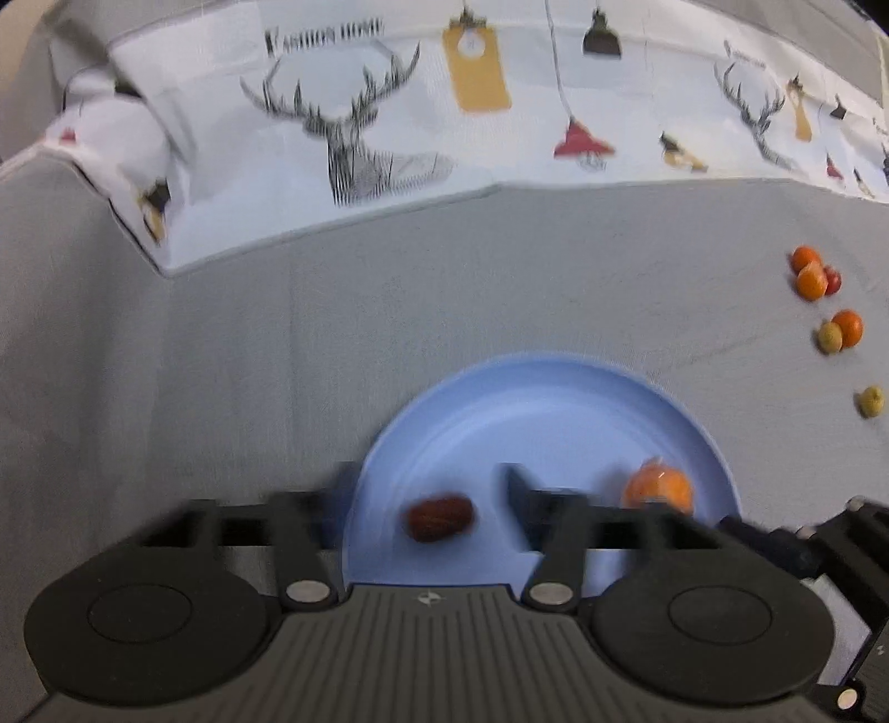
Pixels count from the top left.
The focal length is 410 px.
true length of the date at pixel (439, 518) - 3.5 centimetres
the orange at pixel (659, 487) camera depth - 16.3 centimetres
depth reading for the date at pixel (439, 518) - 18.2 centimetres
